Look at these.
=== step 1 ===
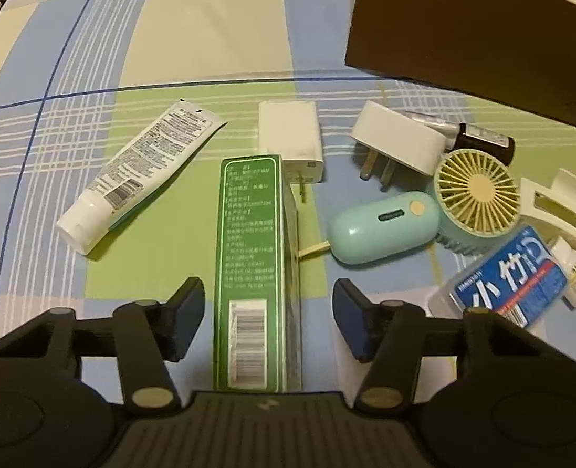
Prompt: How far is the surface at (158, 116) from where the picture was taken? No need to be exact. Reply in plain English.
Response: About 275 millimetres.

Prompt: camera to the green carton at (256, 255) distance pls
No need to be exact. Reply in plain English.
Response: Somewhere near 170 millimetres.

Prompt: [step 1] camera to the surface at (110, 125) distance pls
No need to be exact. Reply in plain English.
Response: It's 270 millimetres away.

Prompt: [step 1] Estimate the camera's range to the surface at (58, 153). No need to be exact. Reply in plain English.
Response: Approximately 257 millimetres.

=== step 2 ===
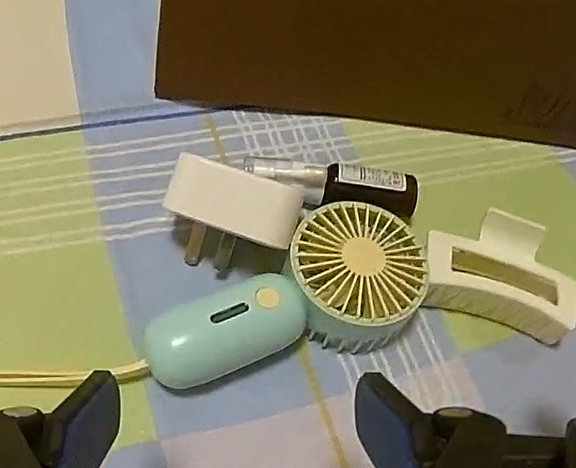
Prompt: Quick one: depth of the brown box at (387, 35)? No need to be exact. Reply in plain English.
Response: It's 313 millimetres away.

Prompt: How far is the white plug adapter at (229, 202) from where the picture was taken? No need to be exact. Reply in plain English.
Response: I'd say 259 millimetres.

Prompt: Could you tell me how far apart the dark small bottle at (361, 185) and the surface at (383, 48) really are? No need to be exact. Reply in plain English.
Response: Best guess: 77 millimetres.

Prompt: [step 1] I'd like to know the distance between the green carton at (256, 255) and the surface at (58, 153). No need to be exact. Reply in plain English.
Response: Estimated: 195 millimetres.

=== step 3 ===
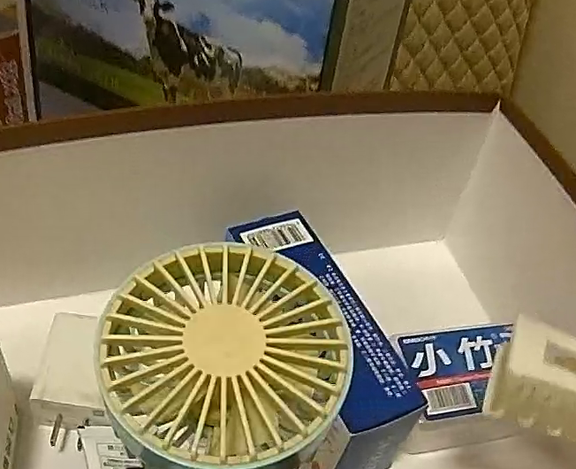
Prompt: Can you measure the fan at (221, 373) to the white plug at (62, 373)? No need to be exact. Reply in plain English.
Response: ~170 millimetres

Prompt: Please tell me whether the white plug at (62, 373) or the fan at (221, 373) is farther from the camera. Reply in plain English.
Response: The white plug, I'd say.

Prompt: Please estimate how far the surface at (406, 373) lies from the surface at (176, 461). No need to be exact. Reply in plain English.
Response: Just about 156 millimetres.

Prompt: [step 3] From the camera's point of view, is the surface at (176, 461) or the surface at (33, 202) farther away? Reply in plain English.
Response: The surface at (33, 202) is further away.

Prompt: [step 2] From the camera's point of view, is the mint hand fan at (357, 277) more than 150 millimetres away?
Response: yes

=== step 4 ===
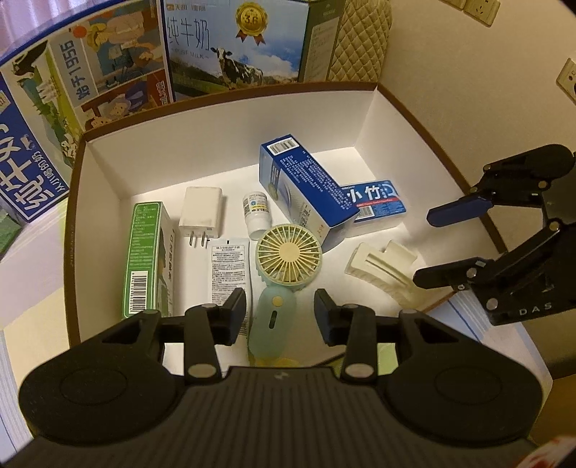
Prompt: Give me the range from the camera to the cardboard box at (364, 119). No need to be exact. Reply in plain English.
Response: Around 332 millimetres.

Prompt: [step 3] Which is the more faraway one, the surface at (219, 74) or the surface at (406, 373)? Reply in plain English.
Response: My answer is the surface at (219, 74).

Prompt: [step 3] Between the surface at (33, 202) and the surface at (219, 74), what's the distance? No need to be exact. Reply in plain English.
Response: Roughly 151 millimetres.

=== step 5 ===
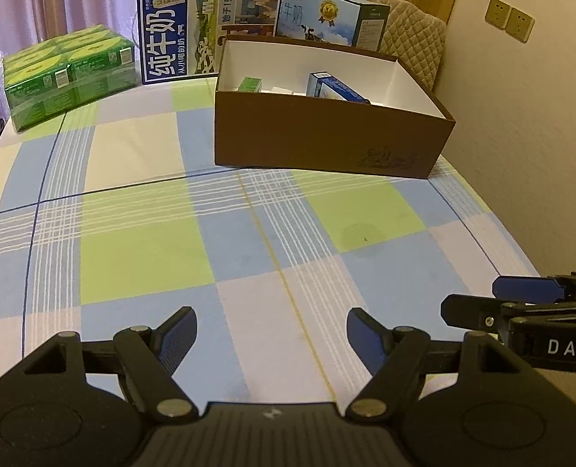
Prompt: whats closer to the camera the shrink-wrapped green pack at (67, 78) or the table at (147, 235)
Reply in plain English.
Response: I'd say the table.

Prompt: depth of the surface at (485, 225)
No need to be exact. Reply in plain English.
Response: 466 millimetres from the camera.

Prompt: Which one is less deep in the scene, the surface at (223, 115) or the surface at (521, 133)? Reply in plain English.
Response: It's the surface at (223, 115).

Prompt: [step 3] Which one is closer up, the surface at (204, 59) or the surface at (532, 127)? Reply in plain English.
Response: It looks like the surface at (532, 127) is nearer.

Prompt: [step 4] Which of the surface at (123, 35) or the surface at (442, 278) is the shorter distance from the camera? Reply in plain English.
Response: That would be the surface at (442, 278).

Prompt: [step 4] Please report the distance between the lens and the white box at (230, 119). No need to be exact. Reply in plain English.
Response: Around 263 millimetres.

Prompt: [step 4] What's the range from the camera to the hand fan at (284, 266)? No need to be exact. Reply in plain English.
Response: I'd estimate 244 millimetres.

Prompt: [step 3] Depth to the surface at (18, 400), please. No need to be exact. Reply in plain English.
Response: 297 millimetres or so.

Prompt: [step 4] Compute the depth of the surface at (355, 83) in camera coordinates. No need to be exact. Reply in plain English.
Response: Its depth is about 272 millimetres.

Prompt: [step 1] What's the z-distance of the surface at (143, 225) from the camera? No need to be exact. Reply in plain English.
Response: 239 millimetres.

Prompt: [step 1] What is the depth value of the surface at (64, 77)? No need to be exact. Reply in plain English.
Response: That's 289 millimetres.

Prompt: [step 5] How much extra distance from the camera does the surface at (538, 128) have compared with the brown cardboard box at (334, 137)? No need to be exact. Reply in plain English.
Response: The surface at (538, 128) is farther by 293 millimetres.

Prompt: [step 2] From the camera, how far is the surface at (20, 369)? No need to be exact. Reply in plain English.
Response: Roughly 240 millimetres.

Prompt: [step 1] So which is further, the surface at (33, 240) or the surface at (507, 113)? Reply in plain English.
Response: That's the surface at (507, 113).

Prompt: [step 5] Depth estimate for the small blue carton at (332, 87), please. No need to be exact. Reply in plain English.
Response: Estimated at 531 millimetres.

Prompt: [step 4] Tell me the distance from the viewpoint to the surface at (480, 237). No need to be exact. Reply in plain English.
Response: The surface at (480, 237) sits about 208 millimetres away.

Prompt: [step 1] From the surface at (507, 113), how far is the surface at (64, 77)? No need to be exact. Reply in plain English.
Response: Approximately 397 millimetres.

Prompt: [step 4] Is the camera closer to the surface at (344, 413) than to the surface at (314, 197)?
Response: yes

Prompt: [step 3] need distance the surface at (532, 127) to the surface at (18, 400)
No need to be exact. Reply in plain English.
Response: It comes to 299 millimetres.

